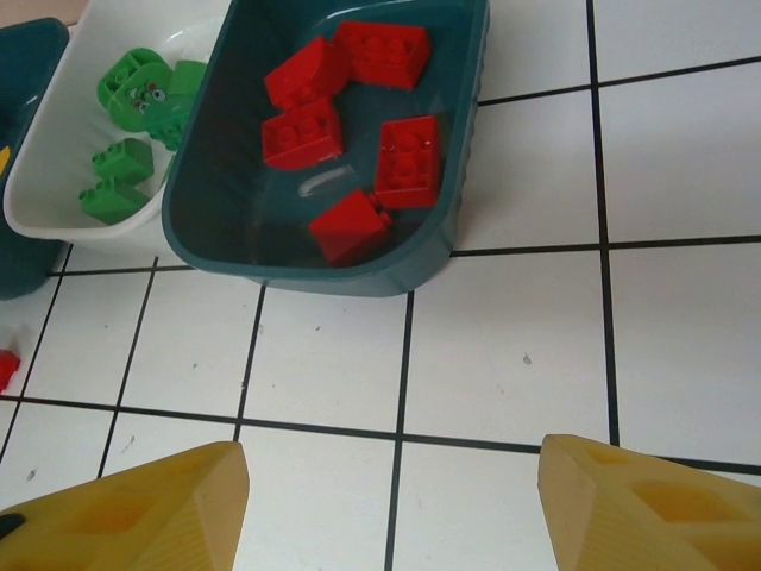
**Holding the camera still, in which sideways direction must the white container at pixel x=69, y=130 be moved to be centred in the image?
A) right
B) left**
A) right

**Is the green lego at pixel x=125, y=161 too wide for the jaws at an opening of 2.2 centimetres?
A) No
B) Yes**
B) Yes

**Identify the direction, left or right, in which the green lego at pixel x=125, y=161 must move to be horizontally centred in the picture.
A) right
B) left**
A) right

